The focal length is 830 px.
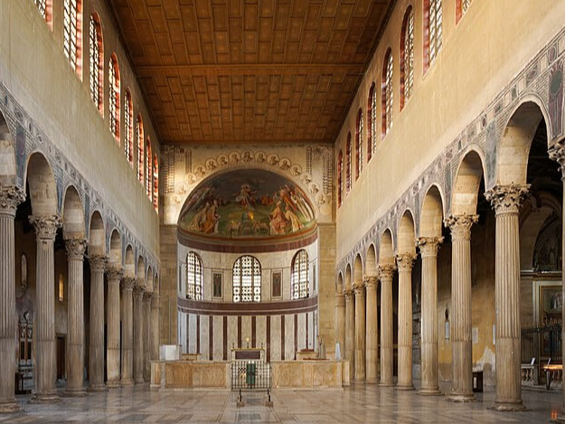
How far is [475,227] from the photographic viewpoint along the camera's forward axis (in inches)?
1451

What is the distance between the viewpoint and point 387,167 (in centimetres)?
3271

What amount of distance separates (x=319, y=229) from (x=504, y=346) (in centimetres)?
3174

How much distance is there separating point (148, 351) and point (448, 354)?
17839 mm

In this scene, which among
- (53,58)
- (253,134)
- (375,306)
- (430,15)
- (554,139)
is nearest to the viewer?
(554,139)

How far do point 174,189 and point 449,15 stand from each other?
97.1 feet

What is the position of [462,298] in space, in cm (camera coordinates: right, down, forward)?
(497, 240, 2303)

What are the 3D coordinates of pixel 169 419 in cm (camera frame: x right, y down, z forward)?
(-240, 440, 1747)

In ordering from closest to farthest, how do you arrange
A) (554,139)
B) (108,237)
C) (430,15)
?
(554,139), (430,15), (108,237)

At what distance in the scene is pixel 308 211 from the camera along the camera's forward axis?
54.2m

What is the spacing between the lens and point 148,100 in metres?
42.8

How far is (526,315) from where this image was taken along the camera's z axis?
34022 millimetres

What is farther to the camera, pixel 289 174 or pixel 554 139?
pixel 289 174

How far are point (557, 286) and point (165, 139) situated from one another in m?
25.6

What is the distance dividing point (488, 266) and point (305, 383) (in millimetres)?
9643

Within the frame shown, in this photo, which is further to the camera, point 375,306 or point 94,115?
point 375,306

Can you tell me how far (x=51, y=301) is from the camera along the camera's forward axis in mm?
23218

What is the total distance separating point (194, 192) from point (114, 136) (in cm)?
1824

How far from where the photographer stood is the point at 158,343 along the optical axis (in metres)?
48.9

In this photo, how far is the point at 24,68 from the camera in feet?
66.6

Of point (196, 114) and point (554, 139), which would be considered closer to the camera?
point (554, 139)

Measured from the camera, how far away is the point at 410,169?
2848 cm

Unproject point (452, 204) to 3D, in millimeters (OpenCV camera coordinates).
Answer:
(4681, -198, 22970)
